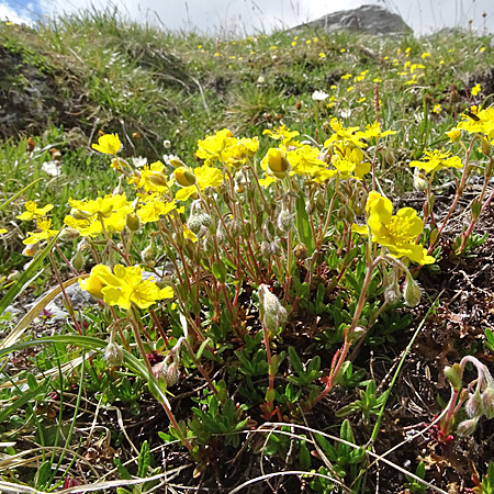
the cluster of yellow flowers near (278, 171) / the yellow flower near (124, 287) distance	5.8 cm
the yellow flower near (124, 287) z-depth	13.7 cm
greater camera distance (the flower bud near (270, 310), the cluster of yellow flowers near (278, 171))	The cluster of yellow flowers
the green leaf near (303, 224) z-depth	19.9 cm
dist the spot at pixel (100, 370) to the green leaf near (303, 224)	8.1 cm
